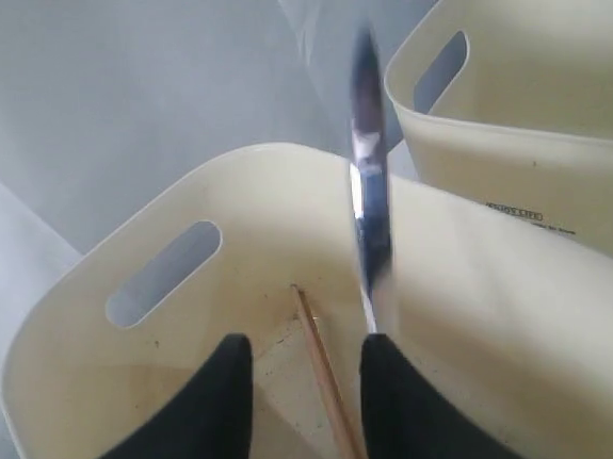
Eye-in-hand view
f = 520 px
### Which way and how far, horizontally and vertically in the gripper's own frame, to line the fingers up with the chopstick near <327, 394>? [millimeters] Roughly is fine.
The in-plane displacement from the gripper axis to the chopstick near <327, 394> amounts to 16 mm right and 142 mm down.

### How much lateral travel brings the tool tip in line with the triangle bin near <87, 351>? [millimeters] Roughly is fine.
The horizontal offset in the image from the tool tip to the triangle bin near <87, 351> is 109 mm left.

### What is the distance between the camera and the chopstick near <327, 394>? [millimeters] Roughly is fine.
The distance between the lens and the chopstick near <327, 394> is 334 mm.

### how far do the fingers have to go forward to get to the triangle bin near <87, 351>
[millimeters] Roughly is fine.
Measured along the approach axis, the fingertips are short of the triangle bin near <87, 351> by 128 mm.

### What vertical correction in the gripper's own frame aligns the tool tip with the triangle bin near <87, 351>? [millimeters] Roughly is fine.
The TCP, moving up or down in gripper coordinates to center on the triangle bin near <87, 351>, needs to go 79 mm down.

